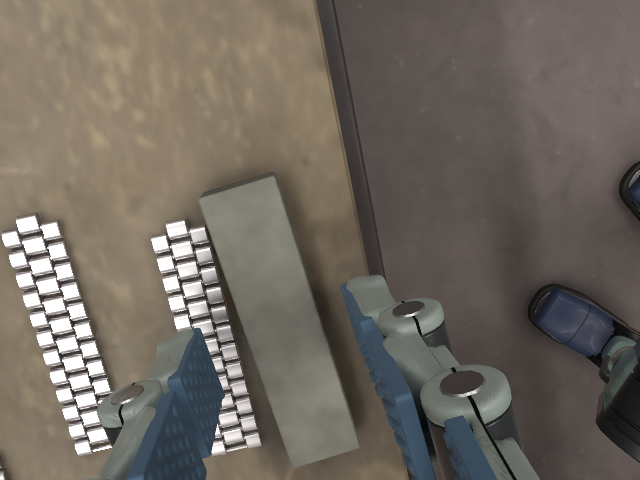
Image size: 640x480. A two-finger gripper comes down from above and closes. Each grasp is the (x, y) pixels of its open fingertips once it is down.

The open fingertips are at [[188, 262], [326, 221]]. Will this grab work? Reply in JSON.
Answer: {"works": true}

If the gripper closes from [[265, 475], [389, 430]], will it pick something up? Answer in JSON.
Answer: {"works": false, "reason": "off_balance"}

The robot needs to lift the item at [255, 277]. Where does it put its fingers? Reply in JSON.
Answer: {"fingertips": [[216, 340], [351, 299]]}

